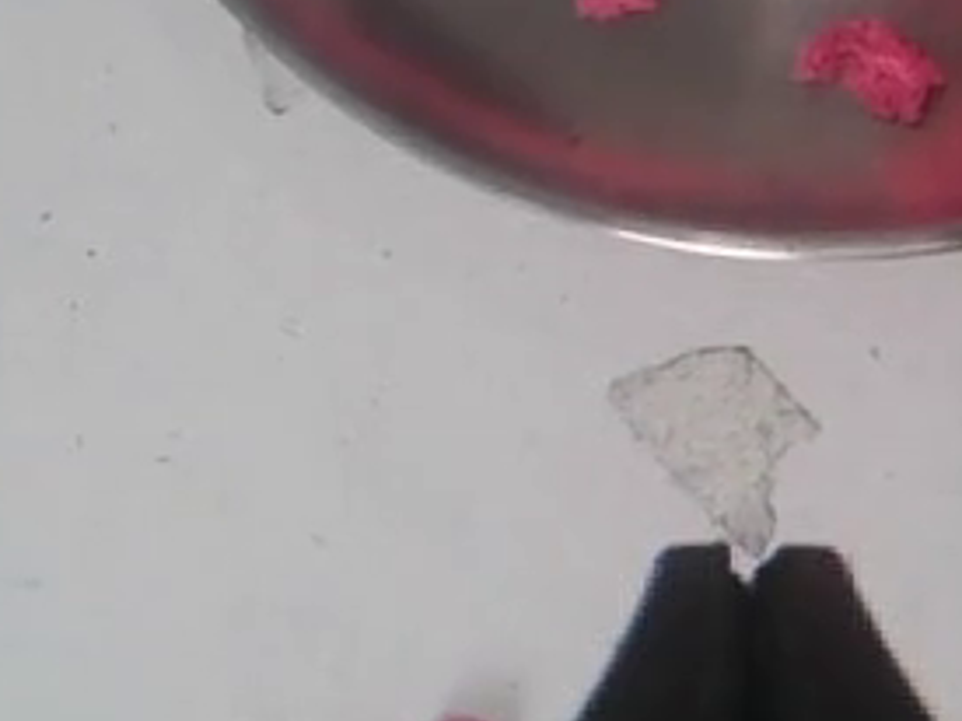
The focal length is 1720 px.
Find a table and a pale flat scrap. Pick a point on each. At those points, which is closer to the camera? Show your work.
Table: at (33, 505), depth ≈ 27.3 cm
Pale flat scrap: at (718, 435), depth ≈ 24.2 cm
Comparison: 24.2 < 27.3
Closer to the camera: pale flat scrap
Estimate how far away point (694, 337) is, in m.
0.244
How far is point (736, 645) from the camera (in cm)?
9.9
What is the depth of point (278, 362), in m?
0.262
